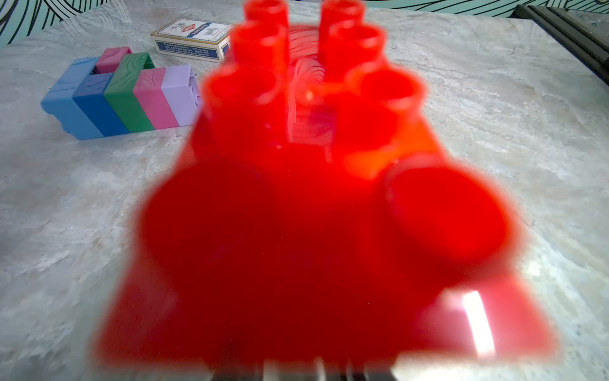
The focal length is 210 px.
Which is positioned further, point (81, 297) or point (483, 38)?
point (483, 38)

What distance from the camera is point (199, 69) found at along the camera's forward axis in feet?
0.766

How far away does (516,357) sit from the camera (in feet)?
0.315

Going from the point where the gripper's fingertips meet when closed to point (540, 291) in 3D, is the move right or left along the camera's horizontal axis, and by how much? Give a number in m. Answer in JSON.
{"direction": "right", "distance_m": 0.128}

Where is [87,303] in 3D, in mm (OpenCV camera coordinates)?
(-105, 50, 105)

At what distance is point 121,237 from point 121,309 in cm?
4.1

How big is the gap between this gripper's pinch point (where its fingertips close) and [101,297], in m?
0.100

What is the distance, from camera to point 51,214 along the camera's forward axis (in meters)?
0.133

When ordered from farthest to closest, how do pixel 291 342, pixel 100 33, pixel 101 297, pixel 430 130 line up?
pixel 100 33
pixel 430 130
pixel 101 297
pixel 291 342

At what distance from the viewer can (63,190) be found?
0.469ft

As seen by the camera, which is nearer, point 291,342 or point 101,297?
point 291,342

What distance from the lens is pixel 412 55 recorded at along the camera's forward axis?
0.858ft

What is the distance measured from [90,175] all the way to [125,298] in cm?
9.9

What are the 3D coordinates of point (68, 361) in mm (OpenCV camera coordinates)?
(-101, 68, 92)

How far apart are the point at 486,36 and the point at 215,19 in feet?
1.268

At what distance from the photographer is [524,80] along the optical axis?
9.10 inches

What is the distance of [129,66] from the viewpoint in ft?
0.561

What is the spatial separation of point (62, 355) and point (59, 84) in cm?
17.3

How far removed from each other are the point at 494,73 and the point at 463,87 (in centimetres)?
5.6

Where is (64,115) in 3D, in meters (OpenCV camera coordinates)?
(-0.174, -0.054, 0.156)

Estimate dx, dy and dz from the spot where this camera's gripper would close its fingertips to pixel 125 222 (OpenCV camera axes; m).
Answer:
(-0.106, -0.034, 0.034)

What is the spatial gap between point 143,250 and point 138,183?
5.2 cm

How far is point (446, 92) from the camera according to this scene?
21.4 centimetres

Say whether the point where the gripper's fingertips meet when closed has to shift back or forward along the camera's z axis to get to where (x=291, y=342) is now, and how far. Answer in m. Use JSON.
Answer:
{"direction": "back", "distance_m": 0.019}

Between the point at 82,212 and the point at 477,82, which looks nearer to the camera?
the point at 82,212

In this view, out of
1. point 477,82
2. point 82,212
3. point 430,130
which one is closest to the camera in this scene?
point 82,212

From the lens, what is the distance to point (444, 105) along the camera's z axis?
0.202 metres
